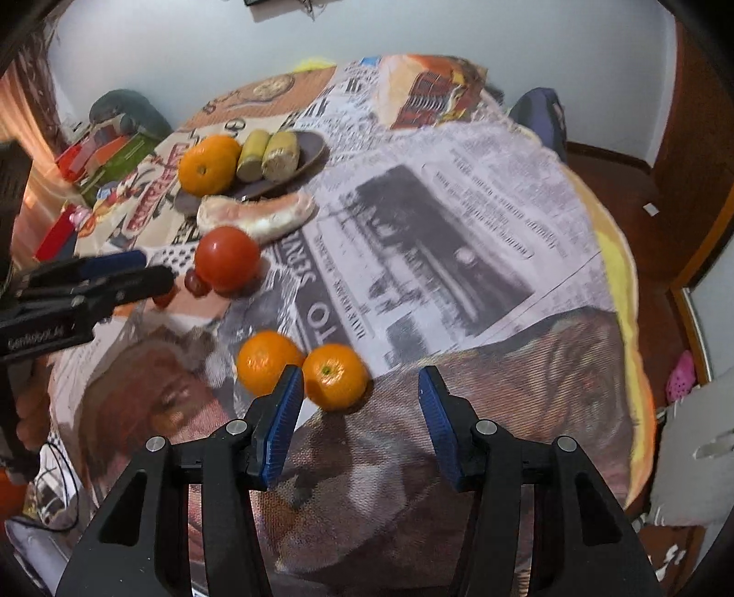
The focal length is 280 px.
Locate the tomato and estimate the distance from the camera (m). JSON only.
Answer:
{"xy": [227, 259], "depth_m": 0.174}

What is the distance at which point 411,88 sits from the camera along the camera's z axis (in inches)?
13.43

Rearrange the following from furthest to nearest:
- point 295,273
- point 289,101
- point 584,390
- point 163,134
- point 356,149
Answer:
point 163,134 → point 289,101 → point 356,149 → point 295,273 → point 584,390

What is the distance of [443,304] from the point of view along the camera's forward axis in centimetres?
16.0

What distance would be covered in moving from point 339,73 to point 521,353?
61.5 centimetres

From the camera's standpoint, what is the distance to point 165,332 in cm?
18.2

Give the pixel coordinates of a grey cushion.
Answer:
(692, 459)

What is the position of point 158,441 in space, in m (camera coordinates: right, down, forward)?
(-0.061, 0.042, 0.063)

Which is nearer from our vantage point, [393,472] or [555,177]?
[393,472]

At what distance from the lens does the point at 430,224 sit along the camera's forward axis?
200mm

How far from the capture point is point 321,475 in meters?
0.120

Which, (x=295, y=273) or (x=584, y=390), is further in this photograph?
(x=295, y=273)

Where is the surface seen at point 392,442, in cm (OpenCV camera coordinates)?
(1.7, 6.9, 13.0)

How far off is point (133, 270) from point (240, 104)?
53.5cm

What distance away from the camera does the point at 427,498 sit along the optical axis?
4.29 inches

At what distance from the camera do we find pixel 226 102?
458 millimetres

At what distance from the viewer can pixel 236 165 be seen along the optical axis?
26.6cm

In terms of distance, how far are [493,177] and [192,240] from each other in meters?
0.299

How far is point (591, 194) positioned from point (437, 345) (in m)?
0.296
